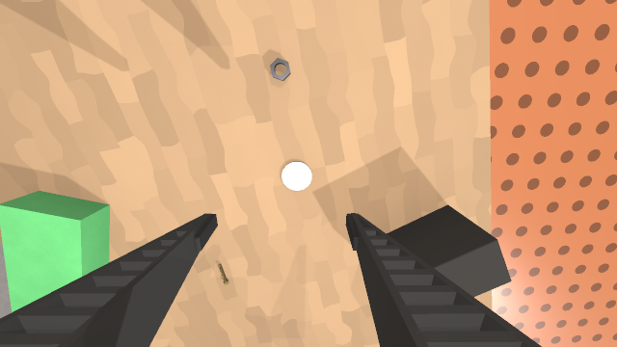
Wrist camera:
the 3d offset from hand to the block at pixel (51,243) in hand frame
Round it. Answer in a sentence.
That's 18 cm left, 5 cm down and 5 cm forward.

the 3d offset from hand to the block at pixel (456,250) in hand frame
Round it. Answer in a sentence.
That's 11 cm right, 4 cm down and 3 cm forward.

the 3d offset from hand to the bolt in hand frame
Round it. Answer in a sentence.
That's 6 cm left, 10 cm down and 7 cm forward.

